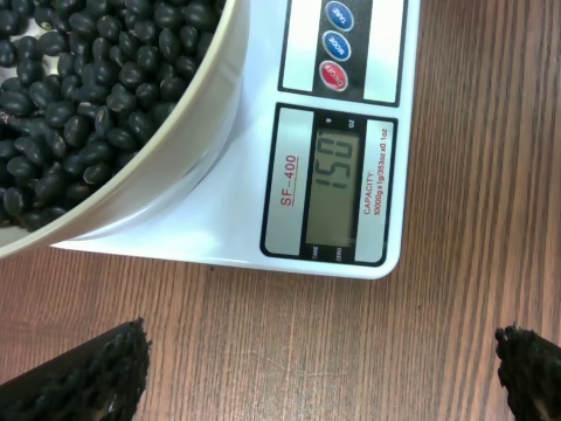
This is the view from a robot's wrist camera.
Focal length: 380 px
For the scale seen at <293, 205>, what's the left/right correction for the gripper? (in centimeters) 1.7 cm left
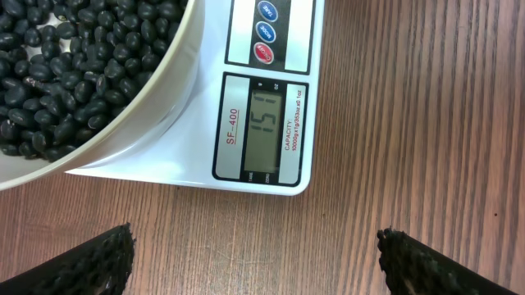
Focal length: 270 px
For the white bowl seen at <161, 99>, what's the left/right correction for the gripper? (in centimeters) 3.8 cm left
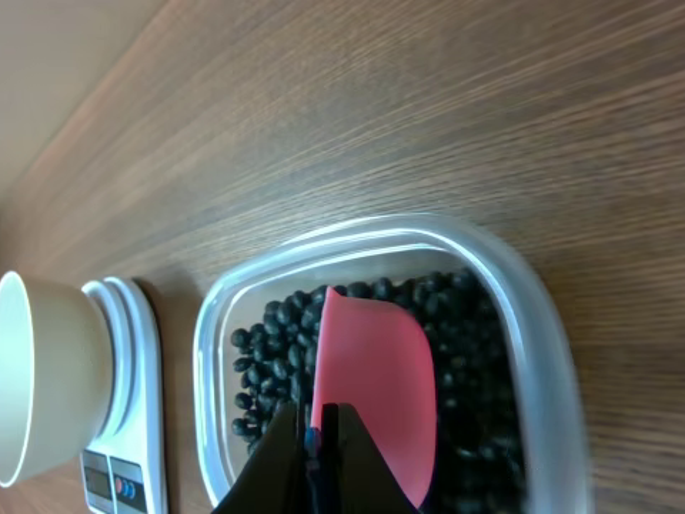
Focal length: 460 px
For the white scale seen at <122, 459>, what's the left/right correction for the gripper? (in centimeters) 16.9 cm left
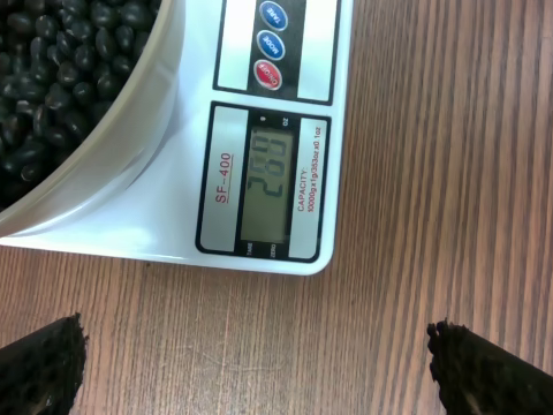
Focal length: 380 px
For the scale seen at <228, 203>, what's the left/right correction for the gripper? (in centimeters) 1.7 cm left
